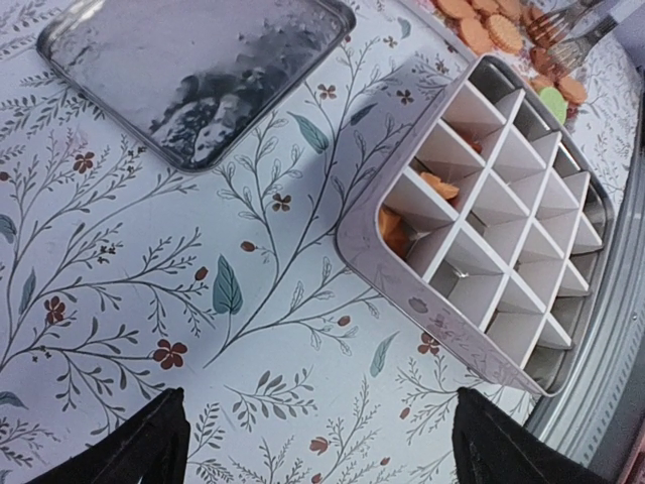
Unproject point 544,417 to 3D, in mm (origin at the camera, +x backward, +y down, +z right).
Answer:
(-236, 164, 204)

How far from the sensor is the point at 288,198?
204mm

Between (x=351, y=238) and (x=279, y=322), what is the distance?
0.206 ft

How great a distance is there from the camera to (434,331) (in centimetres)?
20.6

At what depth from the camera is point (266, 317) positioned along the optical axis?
19.0cm

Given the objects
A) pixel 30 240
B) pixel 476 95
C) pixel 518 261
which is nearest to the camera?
pixel 30 240

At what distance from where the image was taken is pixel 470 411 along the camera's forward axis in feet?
0.267

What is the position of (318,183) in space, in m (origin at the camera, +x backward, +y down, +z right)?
(-0.211, -0.034, 0.000)

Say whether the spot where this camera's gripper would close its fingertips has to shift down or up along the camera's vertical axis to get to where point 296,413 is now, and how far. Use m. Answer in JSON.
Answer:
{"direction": "down", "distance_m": 0.052}

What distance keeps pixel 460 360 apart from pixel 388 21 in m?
0.276

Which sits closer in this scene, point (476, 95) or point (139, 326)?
point (139, 326)

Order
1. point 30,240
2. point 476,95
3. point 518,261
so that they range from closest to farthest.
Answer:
point 30,240 → point 476,95 → point 518,261

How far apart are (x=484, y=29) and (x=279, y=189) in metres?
0.253

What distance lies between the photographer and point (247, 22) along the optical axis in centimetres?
21.3

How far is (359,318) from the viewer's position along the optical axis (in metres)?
0.204

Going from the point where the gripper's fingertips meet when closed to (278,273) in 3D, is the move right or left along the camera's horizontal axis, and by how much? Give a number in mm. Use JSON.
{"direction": "left", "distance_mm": 24}

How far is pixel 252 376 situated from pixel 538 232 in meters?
0.200

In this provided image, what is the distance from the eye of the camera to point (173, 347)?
0.173 m

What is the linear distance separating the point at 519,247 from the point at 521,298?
0.033 meters

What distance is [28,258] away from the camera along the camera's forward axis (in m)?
0.155

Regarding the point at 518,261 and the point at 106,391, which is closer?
the point at 106,391

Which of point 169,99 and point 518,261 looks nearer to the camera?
point 169,99

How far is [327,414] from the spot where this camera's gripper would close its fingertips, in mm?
111

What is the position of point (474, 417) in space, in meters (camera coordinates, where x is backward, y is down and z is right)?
(-0.078, 0.049, 0.042)

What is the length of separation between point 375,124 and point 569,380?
294mm

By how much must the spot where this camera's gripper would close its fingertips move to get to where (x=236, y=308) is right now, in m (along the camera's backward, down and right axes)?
(-0.093, -0.012, -0.047)

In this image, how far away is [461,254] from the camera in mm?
194
